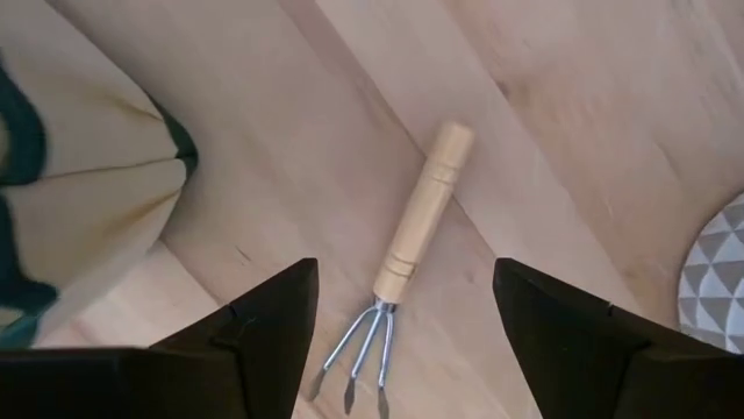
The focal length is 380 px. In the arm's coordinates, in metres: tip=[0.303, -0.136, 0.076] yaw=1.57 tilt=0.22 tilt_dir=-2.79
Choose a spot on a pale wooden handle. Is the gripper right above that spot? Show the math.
Pale wooden handle: at (433, 192)
Going straight down, the gripper lands at: (408, 232)
Offset right in the picture: about 0.011 m
Offset up in the picture: about 0.020 m
Picture right, in the arm's axes = (cos(yaw), sin(yaw)) = (cos(1.57), sin(1.57)) = (0.001, 1.000)
Picture up, in the arm's axes = (-sin(yaw), cos(yaw)) = (-1.000, 0.001)
Move = offset right * picture right + offset up * picture up = 0.011 * (0.001, 1.000) + 0.020 * (-1.000, 0.001) = (-0.020, 0.011) m
New position = tip + move = (0.303, -0.136) + (-0.020, 0.011) = (0.283, -0.125) m
Length of the move = sqrt((-0.020)^2 + 0.011^2) = 0.023 m
Lined up (within 0.02 m)? 0.023 >= 0.02, so no
